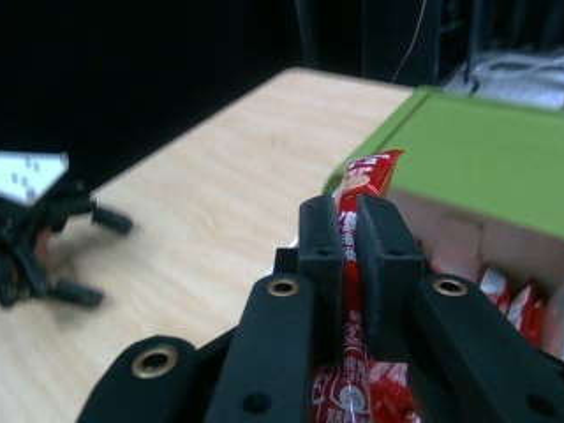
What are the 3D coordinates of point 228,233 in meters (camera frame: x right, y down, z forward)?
(-0.055, 0.023, 0.400)

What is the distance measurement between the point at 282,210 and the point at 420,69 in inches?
53.30

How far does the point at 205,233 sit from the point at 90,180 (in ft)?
2.54

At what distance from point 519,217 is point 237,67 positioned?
129.2 centimetres

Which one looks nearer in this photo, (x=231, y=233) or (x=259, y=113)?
(x=231, y=233)

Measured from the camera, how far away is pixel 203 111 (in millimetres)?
1279

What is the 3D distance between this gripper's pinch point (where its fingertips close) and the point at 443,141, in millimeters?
162

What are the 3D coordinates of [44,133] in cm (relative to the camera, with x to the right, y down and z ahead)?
(-55.4, -18.4, 92.9)

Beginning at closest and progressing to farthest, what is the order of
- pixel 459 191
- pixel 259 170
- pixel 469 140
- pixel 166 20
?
pixel 459 191 < pixel 469 140 < pixel 259 170 < pixel 166 20

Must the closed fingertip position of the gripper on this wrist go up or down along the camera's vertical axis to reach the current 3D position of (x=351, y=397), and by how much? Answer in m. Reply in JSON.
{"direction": "down", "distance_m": 0.029}

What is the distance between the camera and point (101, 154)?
1.05 metres

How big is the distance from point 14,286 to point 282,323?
1.103 ft

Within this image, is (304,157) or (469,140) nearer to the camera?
(469,140)

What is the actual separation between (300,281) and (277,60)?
60.54 inches

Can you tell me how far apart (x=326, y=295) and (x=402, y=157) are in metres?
0.18

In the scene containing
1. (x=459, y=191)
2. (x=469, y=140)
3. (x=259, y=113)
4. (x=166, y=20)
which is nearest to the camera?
(x=459, y=191)

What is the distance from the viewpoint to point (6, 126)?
2.849ft

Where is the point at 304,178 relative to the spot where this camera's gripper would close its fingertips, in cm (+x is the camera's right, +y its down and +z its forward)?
(1.0, -4.4, 33.1)

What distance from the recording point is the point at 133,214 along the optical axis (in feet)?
1.50

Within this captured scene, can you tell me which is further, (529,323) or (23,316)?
(23,316)

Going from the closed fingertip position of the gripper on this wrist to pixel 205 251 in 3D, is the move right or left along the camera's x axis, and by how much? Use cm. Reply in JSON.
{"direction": "left", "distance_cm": 9.2}

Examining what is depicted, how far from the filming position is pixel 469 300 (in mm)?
66

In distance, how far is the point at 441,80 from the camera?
5.347 ft

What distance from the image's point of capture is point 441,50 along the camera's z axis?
155.8cm

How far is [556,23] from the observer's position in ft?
5.45

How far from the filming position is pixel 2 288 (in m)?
0.31

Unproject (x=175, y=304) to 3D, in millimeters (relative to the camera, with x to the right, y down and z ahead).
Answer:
(-93, 82, 345)
